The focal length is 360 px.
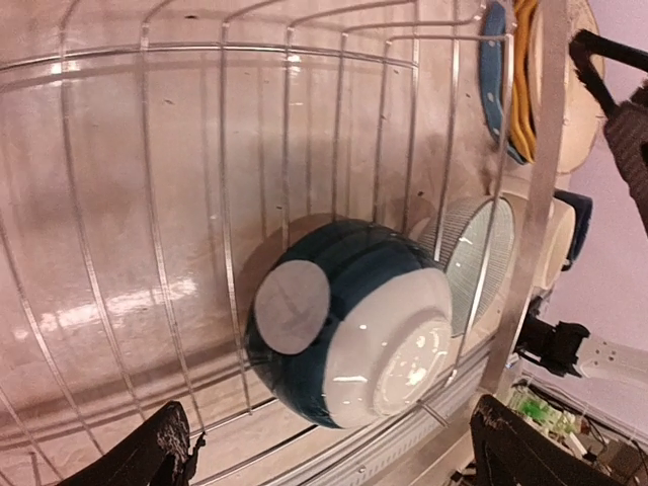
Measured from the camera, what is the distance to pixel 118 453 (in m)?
0.063

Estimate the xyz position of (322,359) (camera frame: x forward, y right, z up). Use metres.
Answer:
(0.139, -0.001, -0.047)

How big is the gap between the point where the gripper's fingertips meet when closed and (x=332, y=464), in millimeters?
297

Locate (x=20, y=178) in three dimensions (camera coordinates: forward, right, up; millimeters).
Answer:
(106, -123, 26)

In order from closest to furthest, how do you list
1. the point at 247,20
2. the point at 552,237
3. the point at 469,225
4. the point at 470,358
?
the point at 247,20 → the point at 469,225 → the point at 552,237 → the point at 470,358

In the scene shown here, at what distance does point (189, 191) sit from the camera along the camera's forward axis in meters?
0.158

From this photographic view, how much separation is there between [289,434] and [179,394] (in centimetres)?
11.8

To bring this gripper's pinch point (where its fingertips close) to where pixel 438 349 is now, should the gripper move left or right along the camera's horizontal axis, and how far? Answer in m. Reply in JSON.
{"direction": "right", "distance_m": 0.054}

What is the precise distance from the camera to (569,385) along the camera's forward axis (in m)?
0.684

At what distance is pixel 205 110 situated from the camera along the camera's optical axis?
149mm

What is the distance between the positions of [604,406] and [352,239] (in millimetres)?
875

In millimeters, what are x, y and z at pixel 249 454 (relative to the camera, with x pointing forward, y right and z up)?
(245, -59, -166)

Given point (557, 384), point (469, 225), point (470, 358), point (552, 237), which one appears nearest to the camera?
point (469, 225)

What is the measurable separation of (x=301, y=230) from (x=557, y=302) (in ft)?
2.452

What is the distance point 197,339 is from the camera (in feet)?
0.608

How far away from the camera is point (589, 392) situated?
0.638 m

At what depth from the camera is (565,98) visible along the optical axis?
0.133 meters

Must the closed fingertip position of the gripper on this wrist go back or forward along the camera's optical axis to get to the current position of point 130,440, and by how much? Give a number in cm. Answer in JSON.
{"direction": "back", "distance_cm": 2.6}

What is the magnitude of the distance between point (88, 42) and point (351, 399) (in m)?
0.186

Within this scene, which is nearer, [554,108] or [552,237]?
[554,108]

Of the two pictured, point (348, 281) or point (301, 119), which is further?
point (301, 119)

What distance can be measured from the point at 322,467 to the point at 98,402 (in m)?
0.249

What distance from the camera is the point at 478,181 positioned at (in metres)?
0.322

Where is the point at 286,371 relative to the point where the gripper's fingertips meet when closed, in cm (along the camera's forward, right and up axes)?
(5.4, -1.8, -0.5)

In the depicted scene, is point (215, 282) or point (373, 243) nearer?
point (373, 243)

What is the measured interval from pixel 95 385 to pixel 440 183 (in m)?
0.281

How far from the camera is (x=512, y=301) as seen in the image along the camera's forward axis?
7.14 inches
